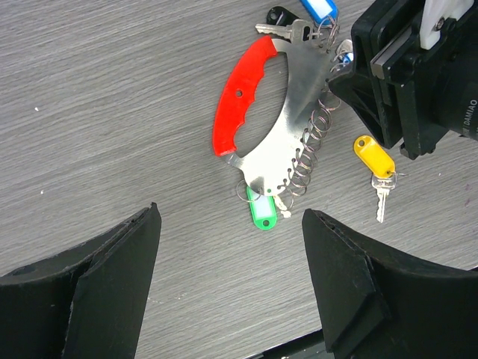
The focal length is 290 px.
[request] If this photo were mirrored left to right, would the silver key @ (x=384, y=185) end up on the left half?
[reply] yes
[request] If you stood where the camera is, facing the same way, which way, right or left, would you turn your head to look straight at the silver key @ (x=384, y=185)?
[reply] right
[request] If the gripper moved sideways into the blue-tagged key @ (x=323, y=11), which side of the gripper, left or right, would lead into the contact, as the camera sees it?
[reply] right
